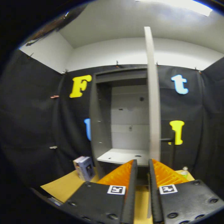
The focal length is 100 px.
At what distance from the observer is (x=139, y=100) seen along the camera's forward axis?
0.797m

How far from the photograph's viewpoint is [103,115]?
75.4 cm

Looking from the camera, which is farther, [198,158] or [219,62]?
[198,158]

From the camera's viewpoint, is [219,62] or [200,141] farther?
[200,141]

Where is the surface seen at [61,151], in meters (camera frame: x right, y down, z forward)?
(-0.647, 0.496, 1.026)

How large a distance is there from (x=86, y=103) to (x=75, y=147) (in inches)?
22.62

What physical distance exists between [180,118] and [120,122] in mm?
706

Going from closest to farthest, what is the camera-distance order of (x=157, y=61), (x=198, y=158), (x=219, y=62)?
(x=219, y=62)
(x=198, y=158)
(x=157, y=61)

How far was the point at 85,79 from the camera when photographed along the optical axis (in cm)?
116.8

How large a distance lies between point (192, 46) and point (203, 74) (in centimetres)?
75.9

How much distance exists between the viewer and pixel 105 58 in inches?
47.82

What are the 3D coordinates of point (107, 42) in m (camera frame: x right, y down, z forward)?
(-0.190, -1.265, 1.283)

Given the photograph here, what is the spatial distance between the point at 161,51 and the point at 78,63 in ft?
4.024

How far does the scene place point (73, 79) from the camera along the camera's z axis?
1.225 m

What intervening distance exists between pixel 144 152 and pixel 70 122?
0.852m

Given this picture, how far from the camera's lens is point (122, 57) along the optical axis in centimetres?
115.2

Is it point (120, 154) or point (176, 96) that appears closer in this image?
point (120, 154)

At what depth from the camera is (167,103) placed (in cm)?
101.1

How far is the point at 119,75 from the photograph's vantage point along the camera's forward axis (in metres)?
0.625

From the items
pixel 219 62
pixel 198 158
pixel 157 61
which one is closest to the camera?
pixel 219 62

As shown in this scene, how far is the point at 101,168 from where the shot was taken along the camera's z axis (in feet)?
2.006

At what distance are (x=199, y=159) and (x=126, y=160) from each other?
103.0cm

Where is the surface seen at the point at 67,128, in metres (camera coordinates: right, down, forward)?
(-0.521, 0.202, 1.081)
